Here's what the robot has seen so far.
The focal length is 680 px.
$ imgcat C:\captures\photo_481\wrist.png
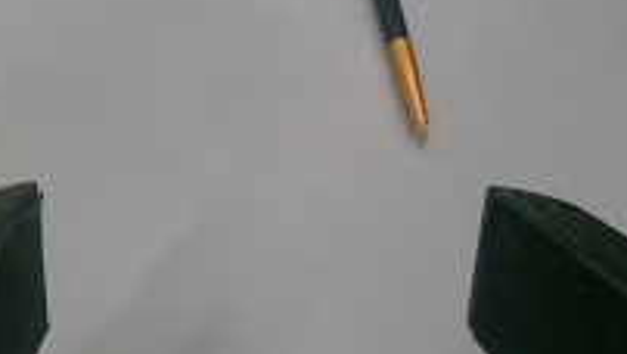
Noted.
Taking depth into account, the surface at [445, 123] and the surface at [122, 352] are 131 mm apart.
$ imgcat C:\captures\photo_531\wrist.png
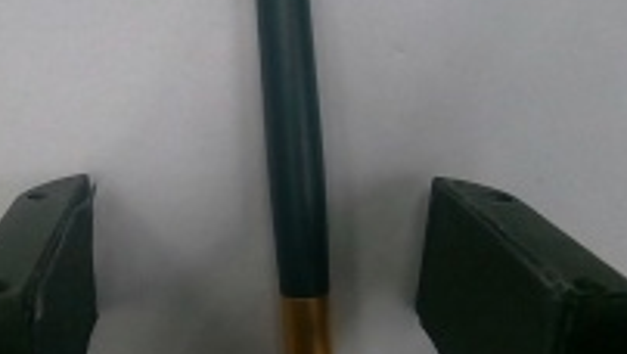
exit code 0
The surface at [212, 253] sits 106 mm from the camera.
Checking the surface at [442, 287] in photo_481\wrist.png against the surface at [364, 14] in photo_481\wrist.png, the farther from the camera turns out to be the surface at [364, 14] in photo_481\wrist.png.
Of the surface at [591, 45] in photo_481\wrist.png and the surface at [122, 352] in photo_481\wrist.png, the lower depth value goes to the surface at [122, 352] in photo_481\wrist.png.
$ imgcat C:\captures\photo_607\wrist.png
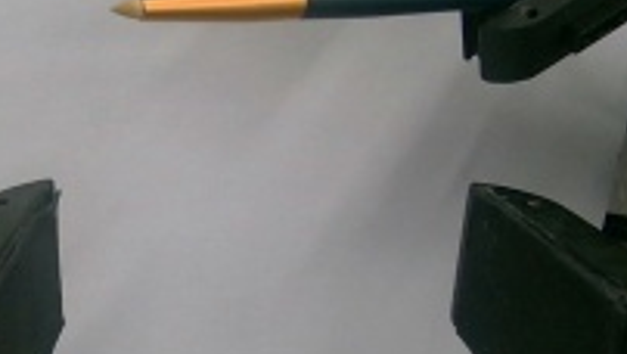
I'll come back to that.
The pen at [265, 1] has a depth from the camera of 135 mm.
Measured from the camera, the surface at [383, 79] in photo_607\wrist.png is 277 mm away.
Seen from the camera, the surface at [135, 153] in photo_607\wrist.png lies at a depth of 198 mm.
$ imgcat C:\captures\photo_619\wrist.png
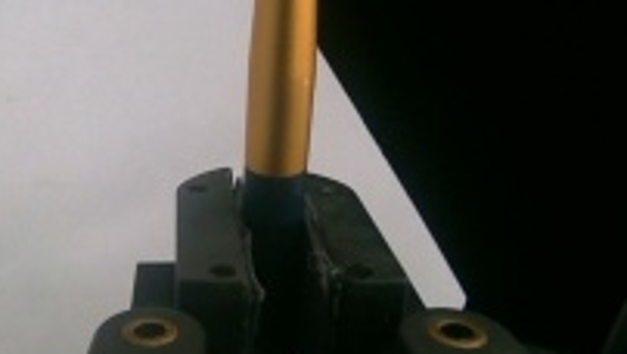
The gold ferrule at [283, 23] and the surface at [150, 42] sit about 243 mm from each other.
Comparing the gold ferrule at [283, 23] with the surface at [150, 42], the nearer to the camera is the gold ferrule at [283, 23].
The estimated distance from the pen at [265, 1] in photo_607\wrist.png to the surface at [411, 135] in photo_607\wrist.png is 145 mm.
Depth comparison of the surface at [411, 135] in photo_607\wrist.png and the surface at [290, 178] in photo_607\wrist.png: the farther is the surface at [411, 135] in photo_607\wrist.png.
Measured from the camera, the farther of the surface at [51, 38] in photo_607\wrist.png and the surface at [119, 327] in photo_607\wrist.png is the surface at [51, 38] in photo_607\wrist.png.
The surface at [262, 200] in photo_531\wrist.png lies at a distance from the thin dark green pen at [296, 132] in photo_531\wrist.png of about 13 mm.
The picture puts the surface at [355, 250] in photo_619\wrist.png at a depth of 87 mm.
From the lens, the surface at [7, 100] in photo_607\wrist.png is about 182 mm away.
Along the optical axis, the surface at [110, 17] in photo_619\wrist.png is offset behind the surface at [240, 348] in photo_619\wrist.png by 218 mm.
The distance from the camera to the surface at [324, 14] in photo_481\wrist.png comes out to 247 mm.
